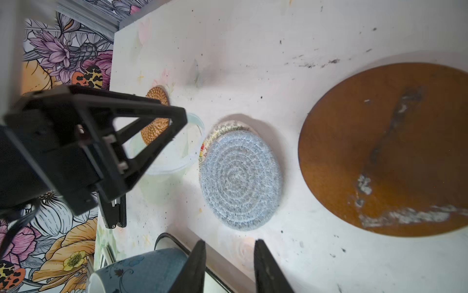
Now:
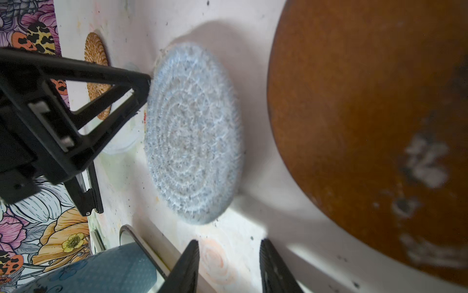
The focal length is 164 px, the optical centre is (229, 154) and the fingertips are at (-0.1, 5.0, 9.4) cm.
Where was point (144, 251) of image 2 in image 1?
[186, 252]
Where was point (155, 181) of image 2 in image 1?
[205, 194]
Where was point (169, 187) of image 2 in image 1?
[218, 202]
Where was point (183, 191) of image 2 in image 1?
[230, 209]
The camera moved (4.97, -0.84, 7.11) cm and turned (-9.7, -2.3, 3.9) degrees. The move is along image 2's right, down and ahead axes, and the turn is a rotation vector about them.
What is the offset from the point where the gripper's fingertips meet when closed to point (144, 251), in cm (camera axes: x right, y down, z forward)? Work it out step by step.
Same point in image 1: (186, 252)
Lens distortion: small
Corrected for the turn = (186, 252) rotated by (9.7, 2.3, -3.9) degrees = (201, 219)
Disparity in x = 201 - 144 = 57 px
Pixels from centre = 201 - 229 = -28 px
Depth = (focal length × move right - pixels from centre × move ahead) / disparity = (164 × 4.97 - (-28) × 7.11) / 57 = (815.08 - (-199.08)) / 57 = 1014.16 / 57 = 17.8 cm
Right of the camera ≈ -9.2 cm
Down from the camera ≈ 9.8 cm
From the fingertips = (right, down, depth) - fingertips = (-9.2, 9.8, 17.8) - (-0.1, 5.0, 9.4) = (-9.1, 4.8, 8.4) cm
Is that point where the fingertips would close? no
